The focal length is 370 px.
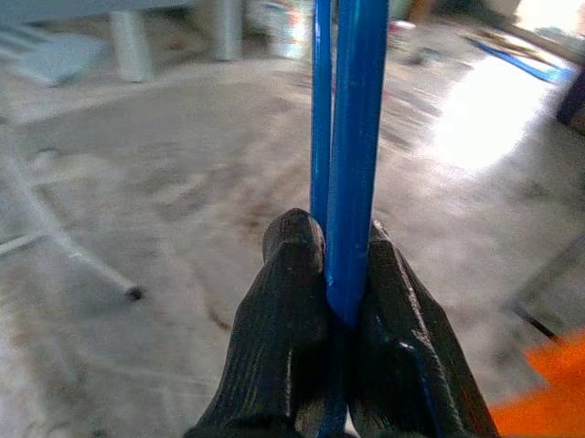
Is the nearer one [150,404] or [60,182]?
[150,404]

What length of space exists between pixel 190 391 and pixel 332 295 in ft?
2.727

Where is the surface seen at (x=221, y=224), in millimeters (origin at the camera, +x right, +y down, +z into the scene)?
(-194, 28, 1038)

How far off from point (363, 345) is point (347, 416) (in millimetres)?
18

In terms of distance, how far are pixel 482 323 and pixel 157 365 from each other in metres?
0.808

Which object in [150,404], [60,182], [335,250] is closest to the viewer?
[335,250]

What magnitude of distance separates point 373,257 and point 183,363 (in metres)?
0.838

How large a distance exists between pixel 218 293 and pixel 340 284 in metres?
0.882

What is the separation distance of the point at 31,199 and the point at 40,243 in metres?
0.166

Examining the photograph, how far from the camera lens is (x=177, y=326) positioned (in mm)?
845

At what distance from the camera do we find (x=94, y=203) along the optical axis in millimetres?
1007

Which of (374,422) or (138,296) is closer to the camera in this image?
(374,422)

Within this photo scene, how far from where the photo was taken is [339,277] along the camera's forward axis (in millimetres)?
63

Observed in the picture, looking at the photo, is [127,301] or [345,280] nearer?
[345,280]

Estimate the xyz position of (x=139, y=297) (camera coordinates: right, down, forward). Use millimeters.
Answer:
(-355, 194, 867)

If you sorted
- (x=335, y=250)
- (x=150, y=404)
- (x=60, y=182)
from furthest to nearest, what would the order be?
(x=60, y=182)
(x=150, y=404)
(x=335, y=250)

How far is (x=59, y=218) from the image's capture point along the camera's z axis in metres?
0.958

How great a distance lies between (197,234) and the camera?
1.003 metres

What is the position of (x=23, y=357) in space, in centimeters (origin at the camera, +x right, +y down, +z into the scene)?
(-55.4, 29.5, 76.9)

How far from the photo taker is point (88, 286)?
86.6 centimetres

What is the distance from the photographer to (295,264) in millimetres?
71

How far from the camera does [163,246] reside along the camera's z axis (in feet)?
3.147

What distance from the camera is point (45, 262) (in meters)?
0.884
